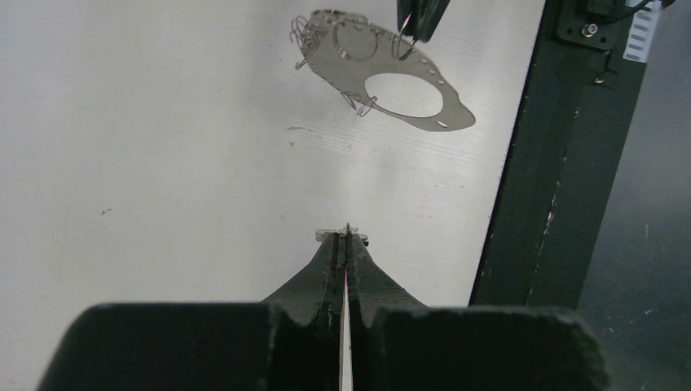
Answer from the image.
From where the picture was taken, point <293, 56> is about 14.3 inches away.
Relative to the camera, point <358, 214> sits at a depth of 15.4 inches.
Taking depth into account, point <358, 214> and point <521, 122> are 8.2 inches apart.
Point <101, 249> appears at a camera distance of 14.7 inches.
